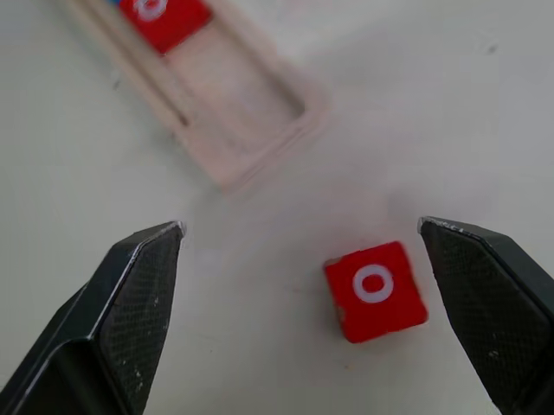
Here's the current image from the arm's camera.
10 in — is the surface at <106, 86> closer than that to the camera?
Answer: Yep
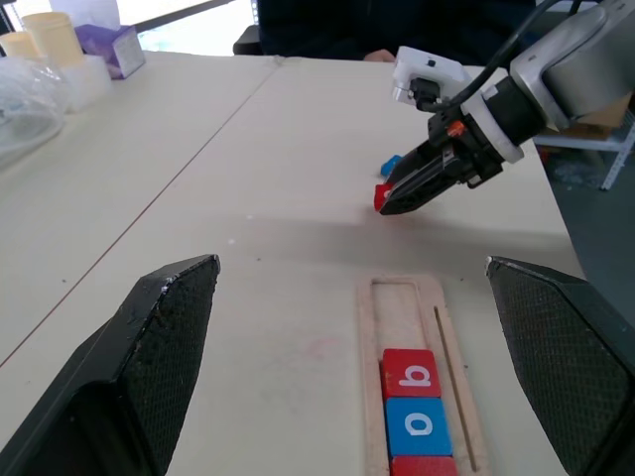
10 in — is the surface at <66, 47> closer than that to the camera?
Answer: Nope
